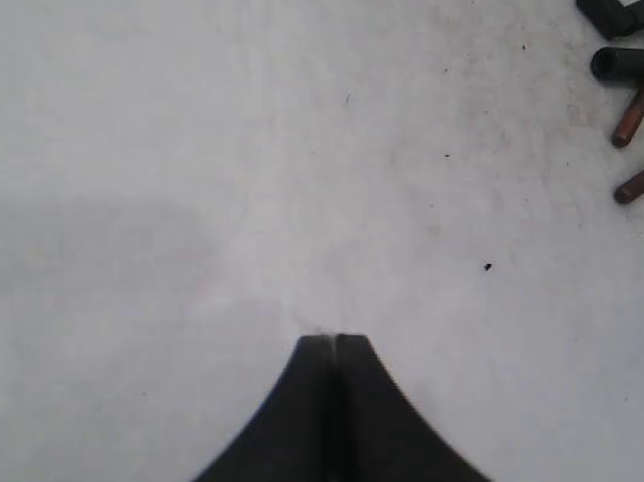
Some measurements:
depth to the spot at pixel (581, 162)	11.5 in
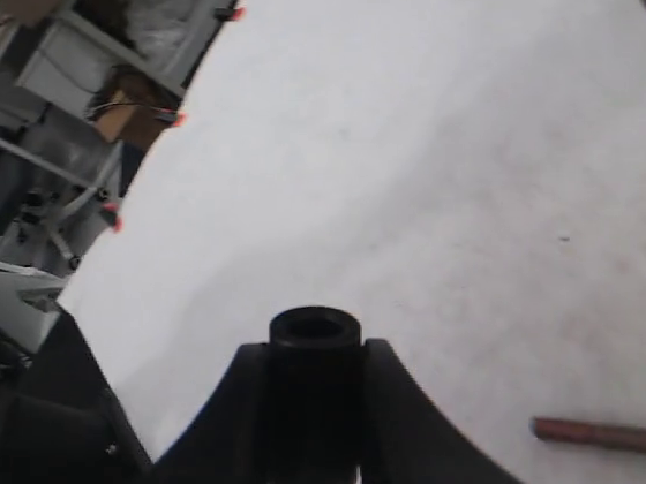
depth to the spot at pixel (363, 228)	18.8 in
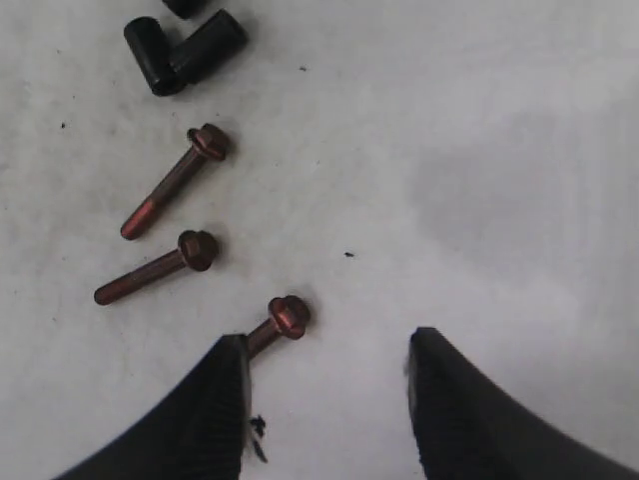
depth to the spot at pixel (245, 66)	8.7 in
